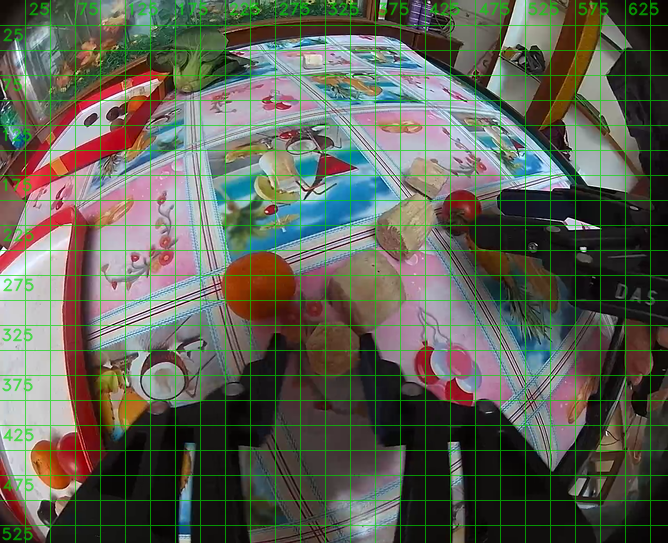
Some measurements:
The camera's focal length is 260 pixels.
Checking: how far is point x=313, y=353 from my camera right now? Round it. About 0.11 meters from the camera.
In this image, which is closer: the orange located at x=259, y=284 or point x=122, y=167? The orange located at x=259, y=284 is closest.
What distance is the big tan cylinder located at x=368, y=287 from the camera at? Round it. Around 0.11 meters.
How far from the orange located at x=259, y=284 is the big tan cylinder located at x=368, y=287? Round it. It comes to 0.05 meters.
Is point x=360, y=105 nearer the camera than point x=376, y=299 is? No.
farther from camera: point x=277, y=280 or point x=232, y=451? Point x=277, y=280.
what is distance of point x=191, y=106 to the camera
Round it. I'd estimate 0.24 meters.
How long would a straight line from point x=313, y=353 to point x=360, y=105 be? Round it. Close to 0.26 meters.
